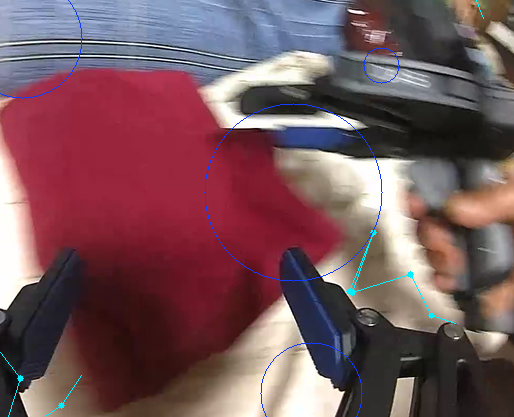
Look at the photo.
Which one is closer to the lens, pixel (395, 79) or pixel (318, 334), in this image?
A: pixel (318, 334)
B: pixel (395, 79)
A
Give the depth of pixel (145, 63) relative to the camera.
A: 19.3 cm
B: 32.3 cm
B
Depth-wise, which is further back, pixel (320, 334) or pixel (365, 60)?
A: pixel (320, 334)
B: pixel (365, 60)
B
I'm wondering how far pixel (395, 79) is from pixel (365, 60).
1.7 cm
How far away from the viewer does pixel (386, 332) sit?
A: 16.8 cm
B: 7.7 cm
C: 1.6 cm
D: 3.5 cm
B
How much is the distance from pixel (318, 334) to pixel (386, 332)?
2.0 cm
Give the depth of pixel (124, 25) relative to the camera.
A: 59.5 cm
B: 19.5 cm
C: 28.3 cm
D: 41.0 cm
C
